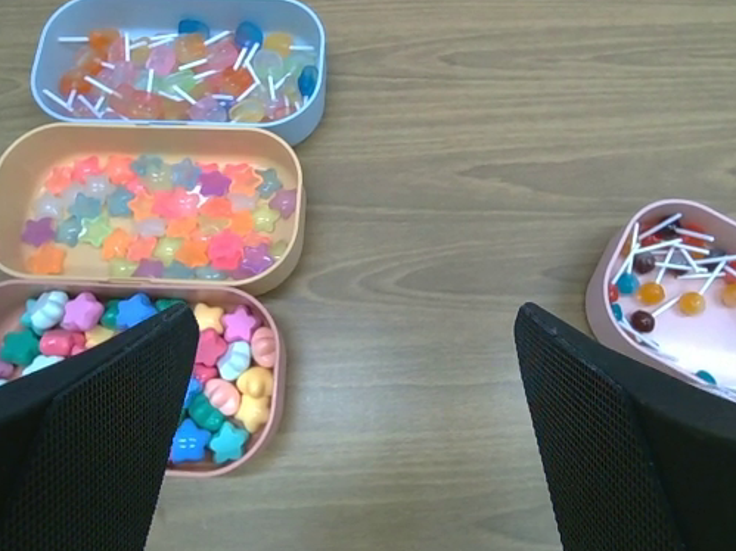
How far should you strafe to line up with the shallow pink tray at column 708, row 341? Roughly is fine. right 0.21 m
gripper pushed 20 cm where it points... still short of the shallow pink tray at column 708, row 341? no
